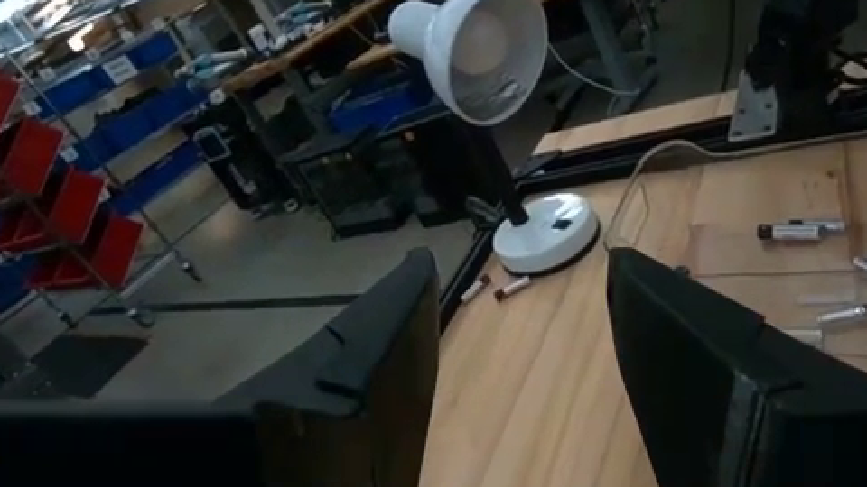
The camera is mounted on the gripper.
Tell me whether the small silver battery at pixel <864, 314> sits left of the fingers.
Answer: No.
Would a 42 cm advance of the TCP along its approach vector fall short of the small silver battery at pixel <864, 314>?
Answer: No.
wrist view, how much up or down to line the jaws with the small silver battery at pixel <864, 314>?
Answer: Down 18.2 cm.
